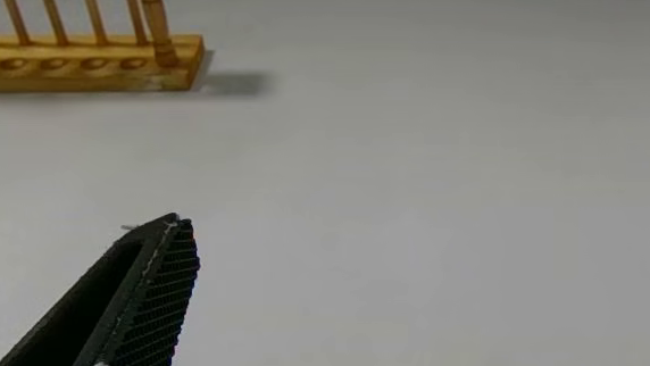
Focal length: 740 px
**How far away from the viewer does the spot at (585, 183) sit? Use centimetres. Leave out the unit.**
48.2

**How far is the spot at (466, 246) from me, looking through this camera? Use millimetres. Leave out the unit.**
430

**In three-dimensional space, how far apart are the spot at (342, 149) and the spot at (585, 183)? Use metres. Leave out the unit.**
0.167

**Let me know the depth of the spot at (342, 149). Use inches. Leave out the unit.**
20.5

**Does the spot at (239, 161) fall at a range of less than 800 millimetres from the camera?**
yes

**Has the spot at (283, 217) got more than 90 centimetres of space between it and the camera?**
no

